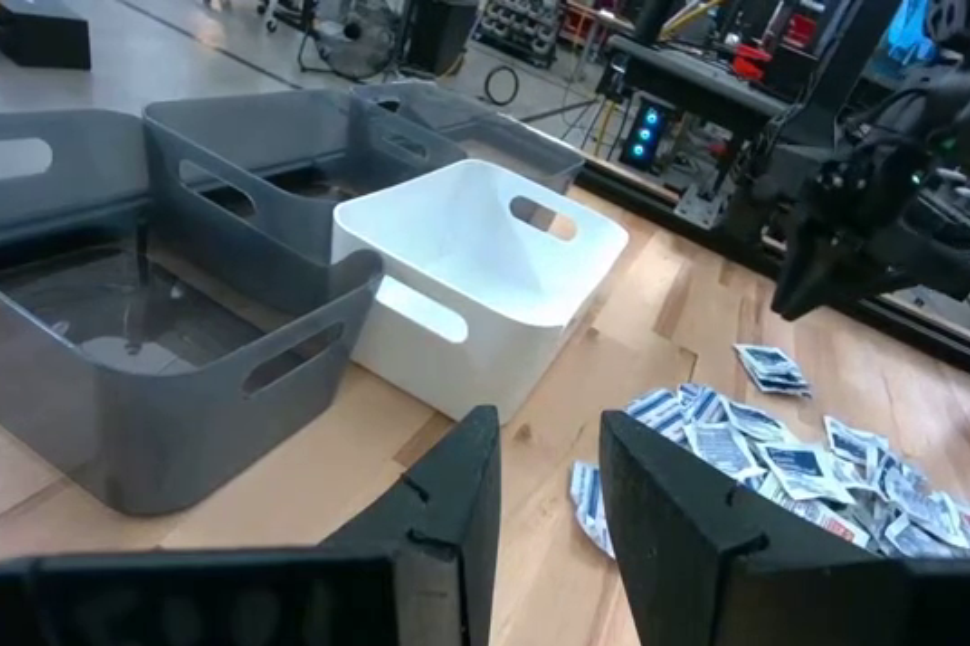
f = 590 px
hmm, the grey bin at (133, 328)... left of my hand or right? left
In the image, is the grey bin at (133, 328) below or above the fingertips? above
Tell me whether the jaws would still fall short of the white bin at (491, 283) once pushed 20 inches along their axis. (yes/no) no
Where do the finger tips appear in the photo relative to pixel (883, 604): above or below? above
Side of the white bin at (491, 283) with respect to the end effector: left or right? left
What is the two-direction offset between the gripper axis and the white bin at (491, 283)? 0.8 inches to the left and 3.0 inches down
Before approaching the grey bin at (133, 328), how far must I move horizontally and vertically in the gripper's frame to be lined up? 8.8 inches to the left and 2.4 inches down
